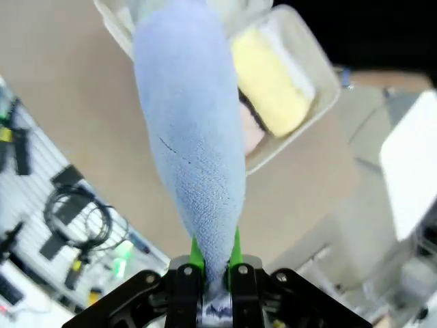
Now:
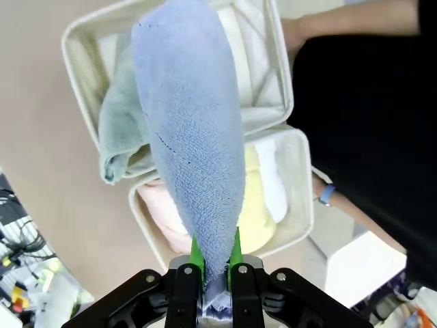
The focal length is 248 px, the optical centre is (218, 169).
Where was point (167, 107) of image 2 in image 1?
moved
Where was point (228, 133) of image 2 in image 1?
moved
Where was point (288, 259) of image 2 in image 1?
[340, 158]
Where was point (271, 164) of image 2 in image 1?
[280, 53]
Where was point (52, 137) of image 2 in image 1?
[98, 97]
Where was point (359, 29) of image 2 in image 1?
out of view
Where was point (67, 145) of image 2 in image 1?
[112, 99]
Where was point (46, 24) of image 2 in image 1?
[69, 19]
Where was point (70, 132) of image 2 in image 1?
[112, 88]
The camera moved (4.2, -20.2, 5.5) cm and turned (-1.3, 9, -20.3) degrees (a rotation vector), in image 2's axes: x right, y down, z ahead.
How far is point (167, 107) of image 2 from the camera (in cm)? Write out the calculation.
Same point in image 1: it moved, so can't triangulate
Estimated depth ≈ 14.4 cm
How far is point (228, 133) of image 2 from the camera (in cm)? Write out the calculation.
Same point in image 1: it moved, so can't triangulate
Estimated depth ≈ 14.2 cm
